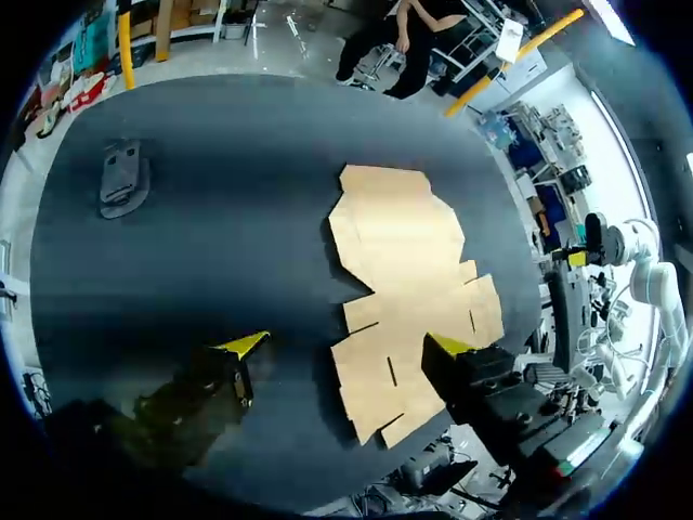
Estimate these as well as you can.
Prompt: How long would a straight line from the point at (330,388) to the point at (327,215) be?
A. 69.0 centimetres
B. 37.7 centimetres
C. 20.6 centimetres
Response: C

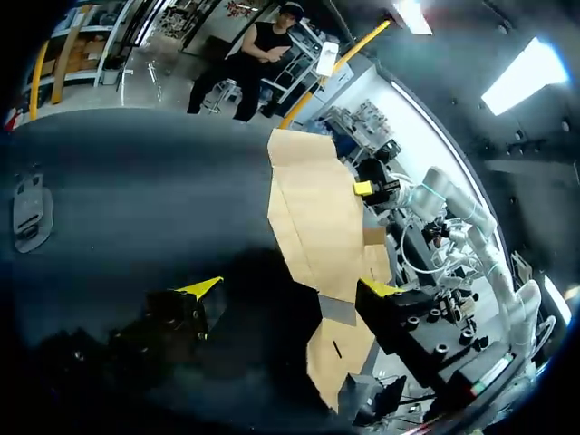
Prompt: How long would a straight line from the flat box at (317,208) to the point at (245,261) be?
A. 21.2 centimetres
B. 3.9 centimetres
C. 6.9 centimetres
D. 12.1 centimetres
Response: D

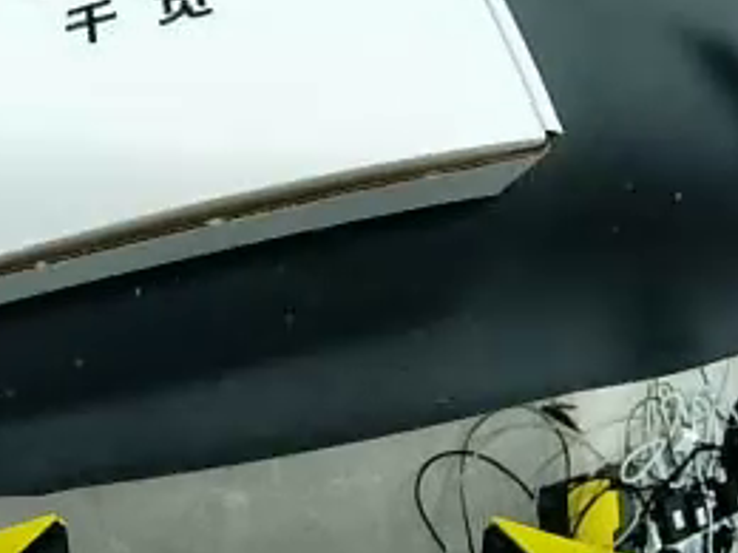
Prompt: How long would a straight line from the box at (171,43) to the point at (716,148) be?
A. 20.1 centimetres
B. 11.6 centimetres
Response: A

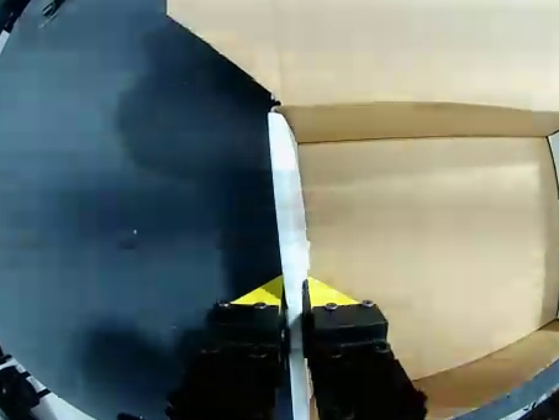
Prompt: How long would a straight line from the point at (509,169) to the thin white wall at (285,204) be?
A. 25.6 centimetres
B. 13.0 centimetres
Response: B

